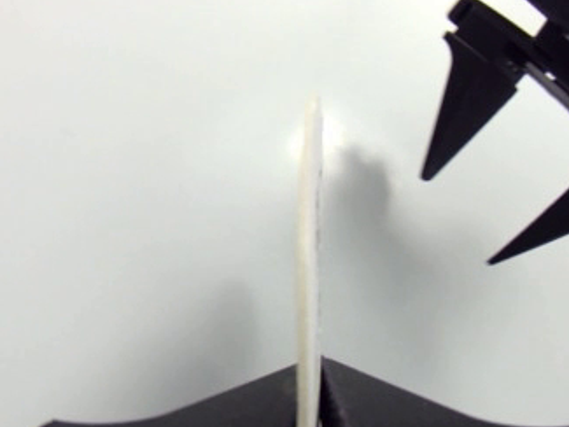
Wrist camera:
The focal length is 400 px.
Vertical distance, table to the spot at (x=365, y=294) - 0.0 centimeters
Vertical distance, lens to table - 20.2 centimeters
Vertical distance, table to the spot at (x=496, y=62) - 10.3 centimeters
